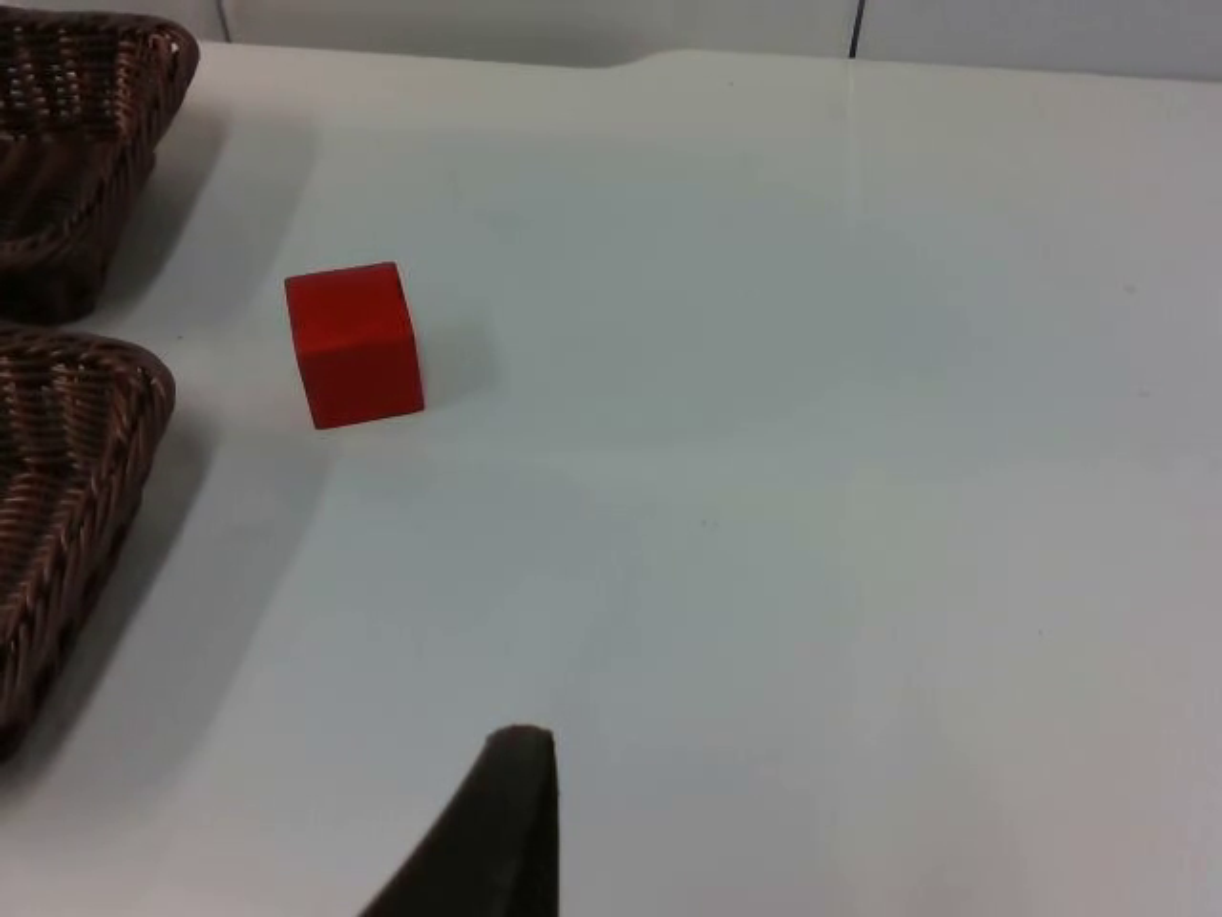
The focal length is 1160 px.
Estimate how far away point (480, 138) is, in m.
0.660
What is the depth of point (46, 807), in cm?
40.2
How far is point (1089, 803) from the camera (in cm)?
40.7
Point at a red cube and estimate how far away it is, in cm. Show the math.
Location: (354, 339)
Edges: (342, 270), (367, 419)
Span in pixels = √((367 - 342)² + (419 - 270)²) = 151 px
Physical span ≈ 6.6 cm
Distance from the camera = focal length × physical span / span in pixels = 1160 × 6.6 / 151 = 50.7 cm
